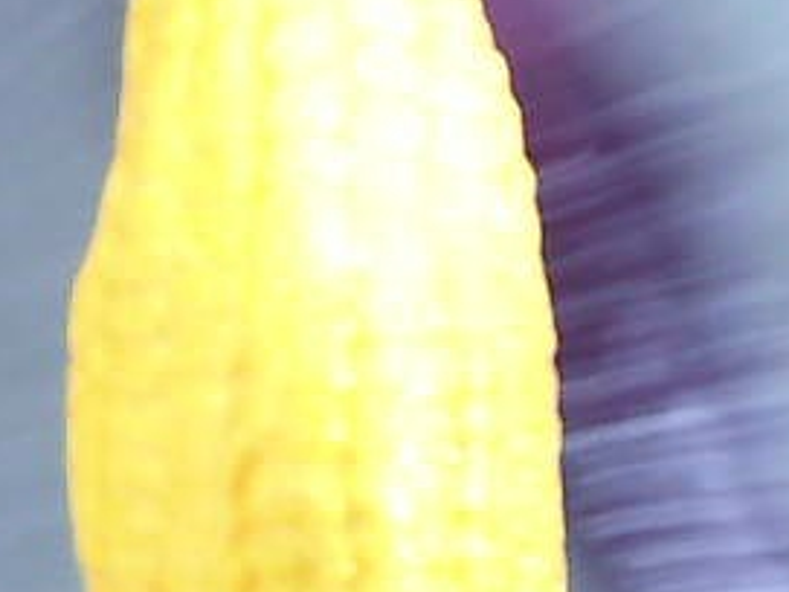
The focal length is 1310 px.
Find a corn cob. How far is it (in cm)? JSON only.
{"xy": [314, 448], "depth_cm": 9.2}
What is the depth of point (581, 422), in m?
0.21
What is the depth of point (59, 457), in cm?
18.1
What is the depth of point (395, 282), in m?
0.10
